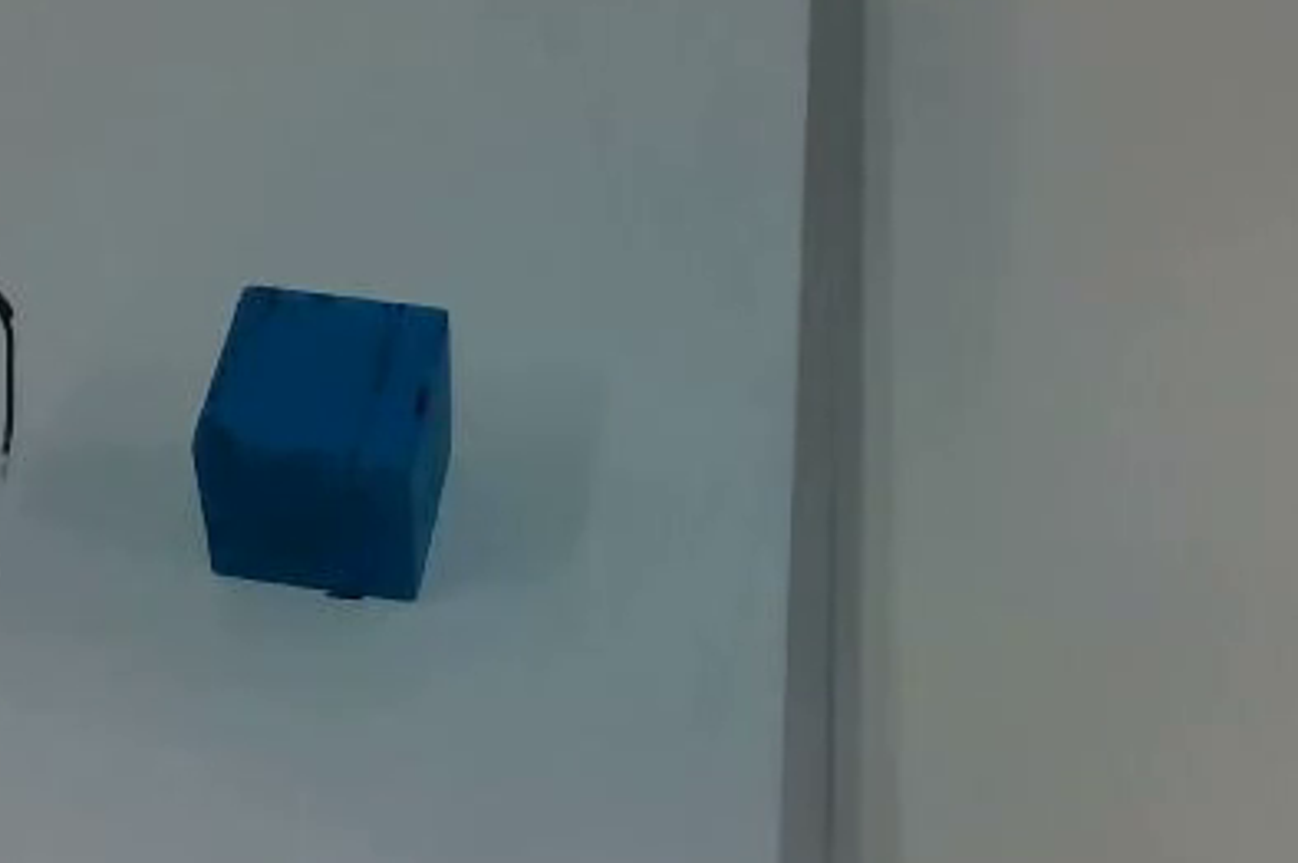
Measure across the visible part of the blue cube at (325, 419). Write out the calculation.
Physical size ≈ 6.7 cm
Endpoints: (304, 584), (341, 297)
Size in pixels = √((341 - 304)² + (584 - 297)²) = 289 px
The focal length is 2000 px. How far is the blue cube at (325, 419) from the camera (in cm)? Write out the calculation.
Depth = focal length · physical size / size in pixels = 2000 · 6.7 / 289 = 46.4 cm
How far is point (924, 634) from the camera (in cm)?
46.6
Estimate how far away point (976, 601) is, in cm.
47.2
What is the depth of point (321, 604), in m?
0.466
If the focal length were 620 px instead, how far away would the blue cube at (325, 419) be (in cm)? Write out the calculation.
Depth = focal length · physical size / size in pixels = 620 · 6.7 / 289 = 14.4 cm
